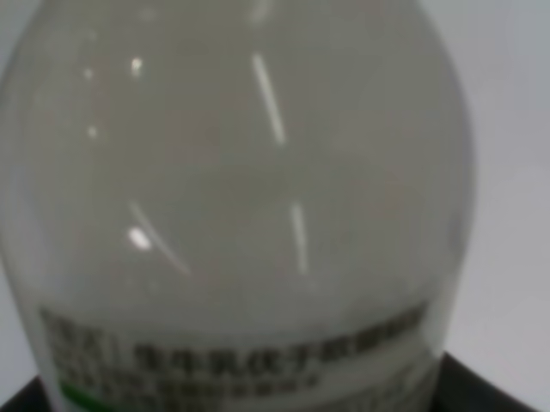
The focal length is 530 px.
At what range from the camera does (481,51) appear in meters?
0.405

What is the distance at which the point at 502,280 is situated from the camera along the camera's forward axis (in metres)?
0.353

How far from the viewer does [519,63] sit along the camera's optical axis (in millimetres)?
405

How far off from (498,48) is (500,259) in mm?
166

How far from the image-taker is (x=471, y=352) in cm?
33.6

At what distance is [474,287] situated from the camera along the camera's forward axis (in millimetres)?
349

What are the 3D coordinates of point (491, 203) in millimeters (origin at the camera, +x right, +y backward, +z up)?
(146, -369, 9)

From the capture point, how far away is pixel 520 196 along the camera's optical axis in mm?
373

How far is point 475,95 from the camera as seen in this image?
0.391 m

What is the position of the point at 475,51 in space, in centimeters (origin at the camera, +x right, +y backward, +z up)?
(14.9, -40.4, 12.6)

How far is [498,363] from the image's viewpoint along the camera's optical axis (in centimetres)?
33.6

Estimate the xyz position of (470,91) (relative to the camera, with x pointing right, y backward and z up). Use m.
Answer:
(0.140, -0.389, 0.092)

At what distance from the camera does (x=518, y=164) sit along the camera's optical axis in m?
0.380

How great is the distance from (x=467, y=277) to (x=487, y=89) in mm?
147
